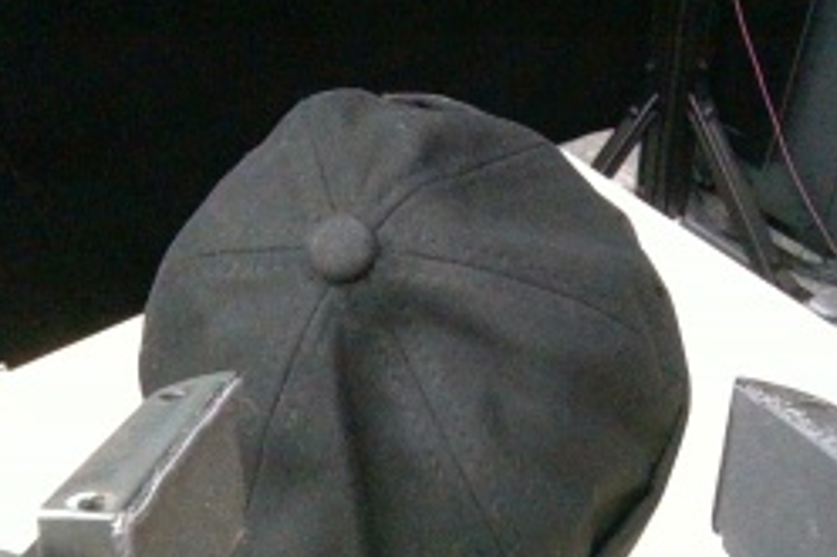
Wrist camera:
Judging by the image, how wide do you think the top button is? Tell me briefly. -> Something like 1.6 cm.
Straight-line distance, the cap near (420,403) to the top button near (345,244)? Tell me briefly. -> Just about 4.1 cm.
